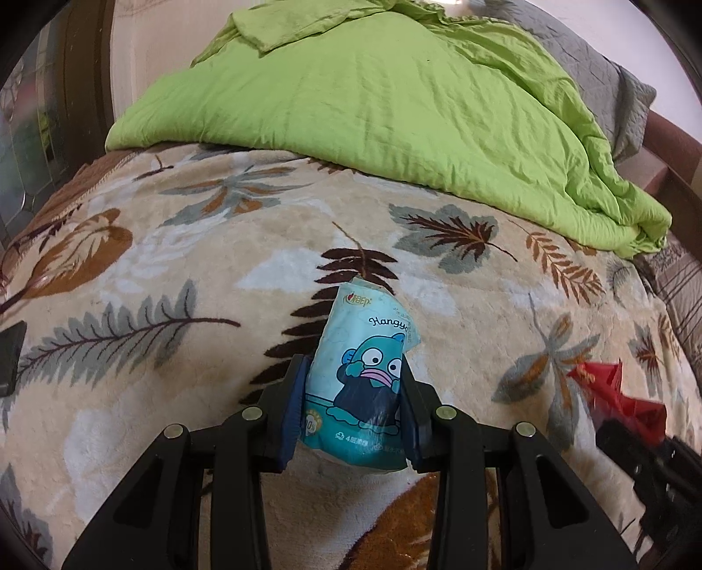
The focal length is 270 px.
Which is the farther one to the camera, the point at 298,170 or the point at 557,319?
the point at 298,170

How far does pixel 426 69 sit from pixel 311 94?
210 mm

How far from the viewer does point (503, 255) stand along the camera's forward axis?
10.31 inches

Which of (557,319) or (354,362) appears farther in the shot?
(557,319)

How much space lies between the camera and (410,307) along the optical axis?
0.627 feet

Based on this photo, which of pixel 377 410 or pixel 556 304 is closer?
pixel 377 410

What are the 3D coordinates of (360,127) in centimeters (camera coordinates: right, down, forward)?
(1.4, -22.2, 31.4)

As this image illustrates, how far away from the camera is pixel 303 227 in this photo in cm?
20.9

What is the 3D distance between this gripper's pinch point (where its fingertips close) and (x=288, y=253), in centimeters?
9.5

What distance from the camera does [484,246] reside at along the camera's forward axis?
0.881ft

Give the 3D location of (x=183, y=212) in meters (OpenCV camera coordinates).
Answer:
(-0.167, -0.081, 0.226)

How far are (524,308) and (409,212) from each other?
16.2cm

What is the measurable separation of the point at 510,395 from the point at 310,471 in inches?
5.43

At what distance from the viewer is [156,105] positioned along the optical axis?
277mm

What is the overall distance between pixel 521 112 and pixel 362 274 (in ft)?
1.632

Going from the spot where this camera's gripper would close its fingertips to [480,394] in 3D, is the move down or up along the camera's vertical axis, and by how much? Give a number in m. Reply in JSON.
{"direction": "down", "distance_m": 0.031}

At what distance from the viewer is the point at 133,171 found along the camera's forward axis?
0.275 meters

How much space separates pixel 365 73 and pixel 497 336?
0.390 m

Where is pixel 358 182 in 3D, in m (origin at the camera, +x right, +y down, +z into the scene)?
(0.010, -0.138, 0.317)

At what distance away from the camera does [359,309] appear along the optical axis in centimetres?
11.4

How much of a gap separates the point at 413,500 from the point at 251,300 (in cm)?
14.6

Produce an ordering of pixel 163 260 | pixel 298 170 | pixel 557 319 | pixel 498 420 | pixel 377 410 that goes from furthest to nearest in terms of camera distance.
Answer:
pixel 298 170, pixel 557 319, pixel 163 260, pixel 498 420, pixel 377 410

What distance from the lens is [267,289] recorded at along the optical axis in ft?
0.542

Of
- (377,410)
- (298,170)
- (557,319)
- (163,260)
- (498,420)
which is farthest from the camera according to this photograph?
(298,170)

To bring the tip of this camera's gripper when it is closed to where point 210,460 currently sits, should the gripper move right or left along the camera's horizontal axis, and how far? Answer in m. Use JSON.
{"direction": "left", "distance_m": 0.041}

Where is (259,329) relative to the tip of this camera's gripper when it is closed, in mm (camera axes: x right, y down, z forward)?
(-52, -14, 19)

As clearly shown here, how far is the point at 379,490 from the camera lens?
0.105 metres
